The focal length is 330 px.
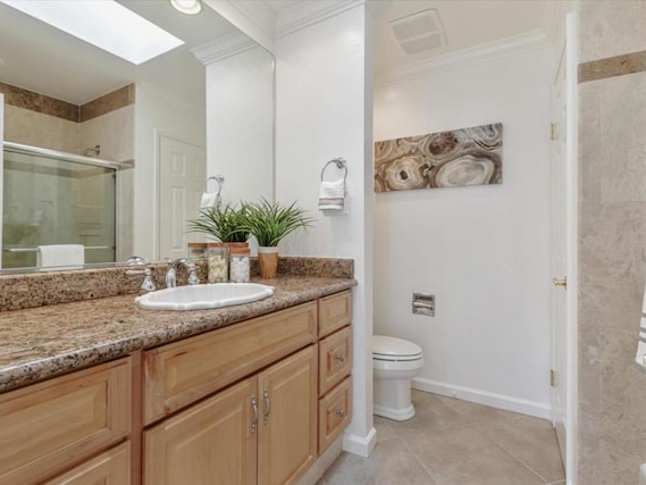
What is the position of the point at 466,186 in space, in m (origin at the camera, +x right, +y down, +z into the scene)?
(0.96, -0.38, 2.25)

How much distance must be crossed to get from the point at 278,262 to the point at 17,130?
3.96 feet

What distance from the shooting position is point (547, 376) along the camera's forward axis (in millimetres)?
2036

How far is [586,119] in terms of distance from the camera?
1309 millimetres

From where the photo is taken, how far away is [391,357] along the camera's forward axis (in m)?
1.94

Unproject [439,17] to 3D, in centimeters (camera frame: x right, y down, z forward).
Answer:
(67, -128, 191)

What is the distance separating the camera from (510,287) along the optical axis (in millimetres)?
2143

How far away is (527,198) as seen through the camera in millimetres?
2084

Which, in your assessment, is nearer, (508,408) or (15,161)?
(15,161)

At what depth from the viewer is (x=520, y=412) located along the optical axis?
2083 mm

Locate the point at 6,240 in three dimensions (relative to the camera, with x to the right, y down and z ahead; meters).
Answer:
(-0.97, -0.01, 1.03)

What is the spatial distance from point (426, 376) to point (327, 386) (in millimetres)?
1227

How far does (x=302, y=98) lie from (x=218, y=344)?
1461mm

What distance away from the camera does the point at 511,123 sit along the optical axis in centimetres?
213

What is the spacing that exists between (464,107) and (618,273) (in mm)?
1435

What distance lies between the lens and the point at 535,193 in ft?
6.76

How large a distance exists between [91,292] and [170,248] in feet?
1.32

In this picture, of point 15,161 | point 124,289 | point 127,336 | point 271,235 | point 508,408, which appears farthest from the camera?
point 508,408

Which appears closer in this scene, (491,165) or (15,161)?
(15,161)

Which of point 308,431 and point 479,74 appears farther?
point 479,74

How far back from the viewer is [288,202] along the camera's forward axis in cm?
192

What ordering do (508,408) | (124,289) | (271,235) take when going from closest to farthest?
(124,289), (271,235), (508,408)

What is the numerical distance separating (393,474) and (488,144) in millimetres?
1964
